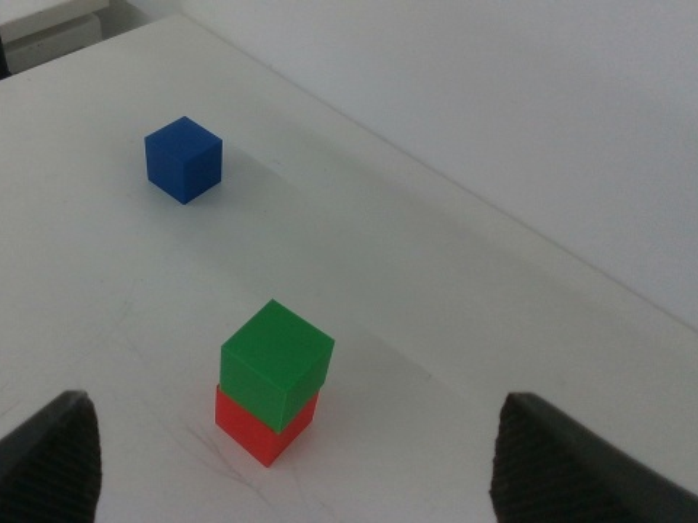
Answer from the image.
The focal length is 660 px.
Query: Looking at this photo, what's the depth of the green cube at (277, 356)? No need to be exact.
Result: That's 38cm.
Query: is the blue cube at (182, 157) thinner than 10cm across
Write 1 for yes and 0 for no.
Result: 1
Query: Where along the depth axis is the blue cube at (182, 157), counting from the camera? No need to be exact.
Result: The camera is 57cm from the blue cube at (182, 157).
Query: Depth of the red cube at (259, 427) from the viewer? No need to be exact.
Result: Close to 42cm.
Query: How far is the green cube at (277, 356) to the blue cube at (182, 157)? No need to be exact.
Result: Approximately 25cm.
